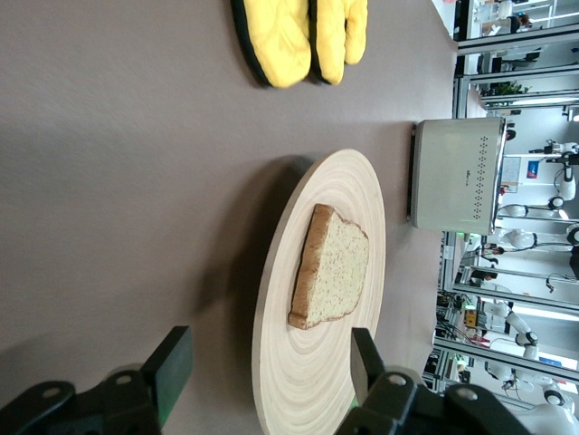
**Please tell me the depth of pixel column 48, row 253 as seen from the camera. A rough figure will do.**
Close to 16 cm.

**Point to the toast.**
column 332, row 268

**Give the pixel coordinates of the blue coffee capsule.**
There isn't a blue coffee capsule in this view.

